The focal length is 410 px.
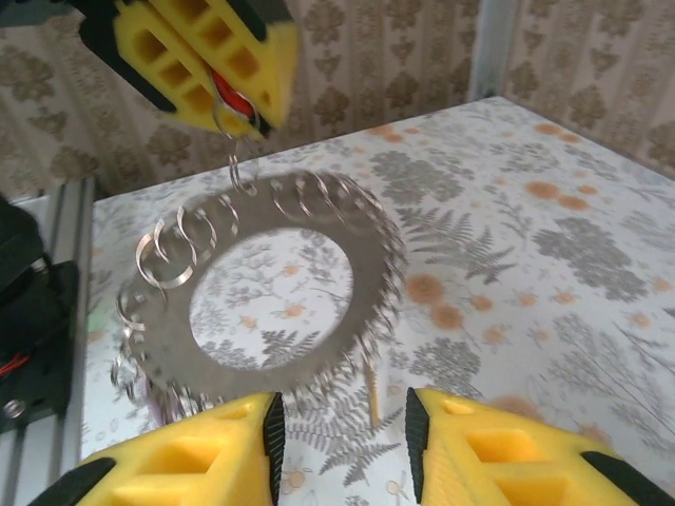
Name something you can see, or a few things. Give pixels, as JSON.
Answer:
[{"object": "keyring", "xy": [364, 253]}]

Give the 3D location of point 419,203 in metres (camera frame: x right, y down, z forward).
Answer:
(0.099, -0.062, 0.521)

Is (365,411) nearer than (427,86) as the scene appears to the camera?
Yes

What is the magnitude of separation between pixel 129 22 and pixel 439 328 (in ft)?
1.063

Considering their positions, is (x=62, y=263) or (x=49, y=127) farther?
(x=49, y=127)

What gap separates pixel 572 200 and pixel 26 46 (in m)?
0.709

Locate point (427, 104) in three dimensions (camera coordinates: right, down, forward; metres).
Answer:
(0.172, -0.291, 0.809)

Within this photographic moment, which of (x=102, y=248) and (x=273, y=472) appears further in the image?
(x=102, y=248)

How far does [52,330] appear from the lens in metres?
0.383

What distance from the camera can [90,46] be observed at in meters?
0.138

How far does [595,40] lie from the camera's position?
0.602 m

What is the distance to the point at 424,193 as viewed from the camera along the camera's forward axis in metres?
0.539

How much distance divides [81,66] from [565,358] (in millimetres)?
670

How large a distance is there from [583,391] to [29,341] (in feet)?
1.564

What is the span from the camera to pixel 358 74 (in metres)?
0.714

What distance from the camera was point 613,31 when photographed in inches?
22.60

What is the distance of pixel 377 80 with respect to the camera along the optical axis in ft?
2.411

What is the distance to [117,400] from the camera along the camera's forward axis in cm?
34.4
